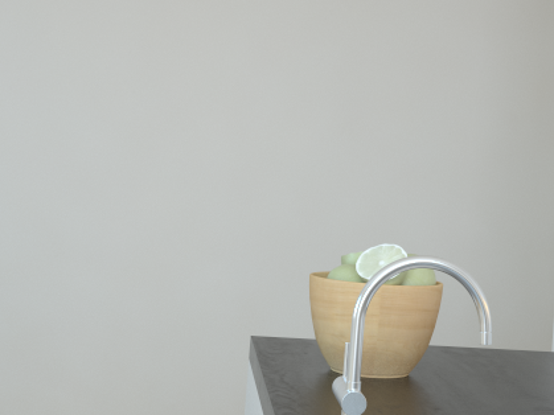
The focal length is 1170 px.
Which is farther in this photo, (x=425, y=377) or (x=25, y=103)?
(x=25, y=103)

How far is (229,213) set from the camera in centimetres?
434

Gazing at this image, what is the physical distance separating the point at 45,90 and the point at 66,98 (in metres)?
0.08

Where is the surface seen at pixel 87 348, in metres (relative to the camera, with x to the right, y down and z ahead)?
(-0.67, 0.50, 4.32)

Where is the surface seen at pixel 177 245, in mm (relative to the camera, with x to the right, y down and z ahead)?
(-358, 134, 4331)

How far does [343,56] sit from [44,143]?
3.71 ft

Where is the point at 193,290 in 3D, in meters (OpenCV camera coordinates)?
(-0.30, 0.30, 4.34)

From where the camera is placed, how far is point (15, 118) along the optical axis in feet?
14.0

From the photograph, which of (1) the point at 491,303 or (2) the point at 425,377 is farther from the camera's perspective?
(1) the point at 491,303

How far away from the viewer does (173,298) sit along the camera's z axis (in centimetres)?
434

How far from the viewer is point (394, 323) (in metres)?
1.71

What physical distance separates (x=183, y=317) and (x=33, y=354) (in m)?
0.54

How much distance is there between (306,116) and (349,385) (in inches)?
125

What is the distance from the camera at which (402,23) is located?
4358 mm

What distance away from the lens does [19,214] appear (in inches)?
169

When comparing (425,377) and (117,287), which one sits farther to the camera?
(117,287)

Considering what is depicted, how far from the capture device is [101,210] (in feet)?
14.1

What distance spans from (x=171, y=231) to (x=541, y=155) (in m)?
1.42

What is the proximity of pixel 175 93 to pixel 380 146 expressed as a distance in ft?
2.57

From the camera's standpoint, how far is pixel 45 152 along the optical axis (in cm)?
429

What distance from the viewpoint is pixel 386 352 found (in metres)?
1.72
